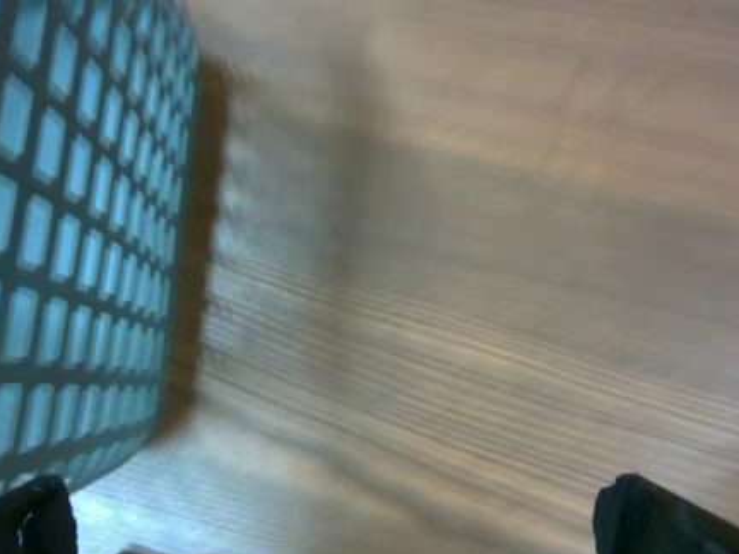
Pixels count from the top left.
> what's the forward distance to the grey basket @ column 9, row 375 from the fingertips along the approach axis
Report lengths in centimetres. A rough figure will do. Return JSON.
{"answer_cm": 10}
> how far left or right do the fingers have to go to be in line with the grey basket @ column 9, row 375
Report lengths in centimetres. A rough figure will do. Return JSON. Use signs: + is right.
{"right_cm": -12}
